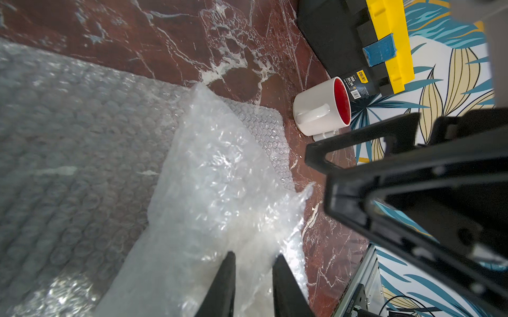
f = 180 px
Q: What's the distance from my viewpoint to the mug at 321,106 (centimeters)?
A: It's about 28.6 centimeters away.
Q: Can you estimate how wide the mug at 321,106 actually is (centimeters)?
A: Looks like 8.0 centimeters.
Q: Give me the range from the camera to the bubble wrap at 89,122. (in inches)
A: Estimated at 5.1 inches.
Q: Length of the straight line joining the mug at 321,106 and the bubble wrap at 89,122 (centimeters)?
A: About 28.4 centimeters apart.
